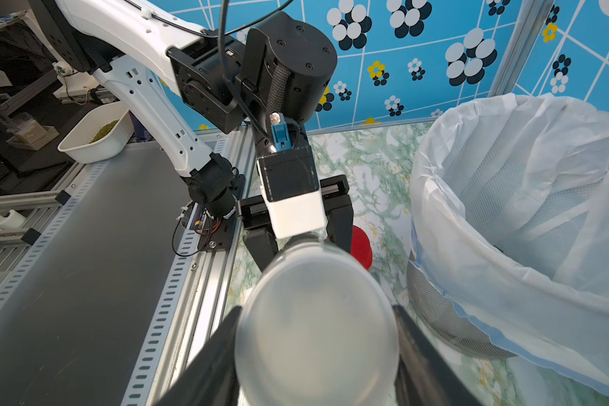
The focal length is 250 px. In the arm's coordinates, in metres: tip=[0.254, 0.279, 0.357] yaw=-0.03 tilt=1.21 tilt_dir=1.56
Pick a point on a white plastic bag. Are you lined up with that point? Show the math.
White plastic bag: at (531, 180)
Spot straight below the gripper: (325, 397)
Gap right in the picture ≈ 0.281 m
Gap up in the picture ≈ 0.196 m
Picture right, in the arm's axes = (cos(yaw), sin(yaw)) = (cos(-0.03), sin(-0.03)) = (1.000, -0.030)
Picture up, in the arm's axes = (-sin(yaw), cos(yaw)) = (0.030, 1.000)
Move = gap right × picture right + gap up × picture up = 0.281 × (1.000, -0.030) + 0.196 × (0.030, 1.000) = (0.287, 0.188) m
New position = tip + move = (0.254, 0.279) + (0.287, 0.188) = (0.541, 0.467) m
Length of the move = √(0.287² + 0.188²) = 0.343 m
Lined up (within 0.02 m)? 0.343 ≥ 0.02, so no
